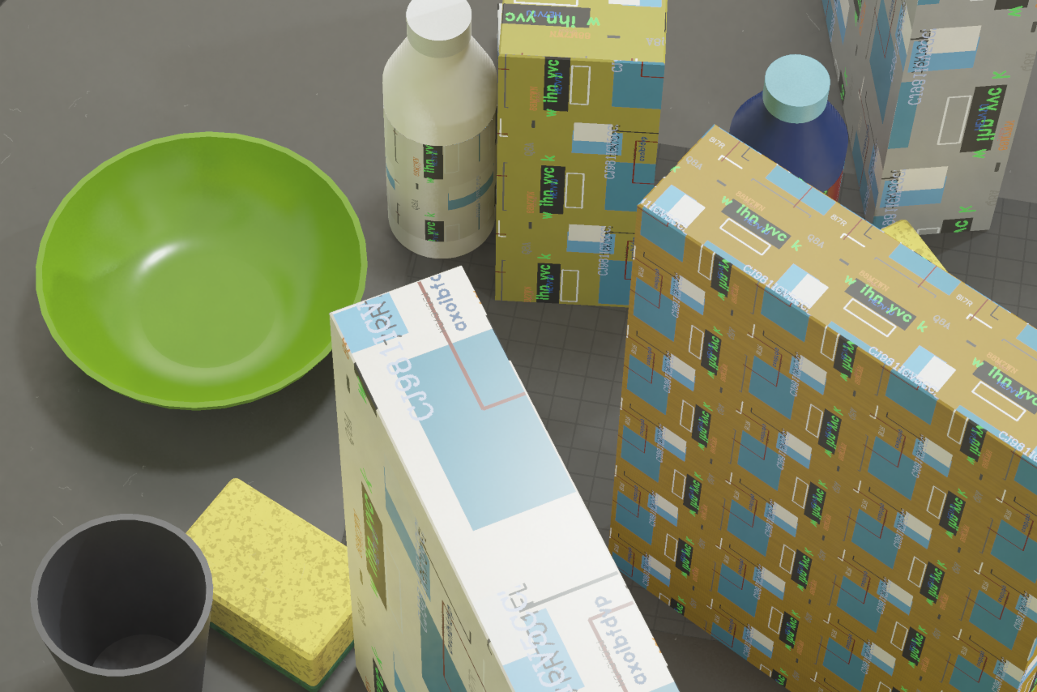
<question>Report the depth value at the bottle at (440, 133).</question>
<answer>4.5ft</answer>
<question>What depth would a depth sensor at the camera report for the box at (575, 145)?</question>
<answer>4.4ft</answer>
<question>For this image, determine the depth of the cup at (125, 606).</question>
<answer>4.4ft</answer>
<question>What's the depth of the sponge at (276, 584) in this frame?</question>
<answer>4.4ft</answer>
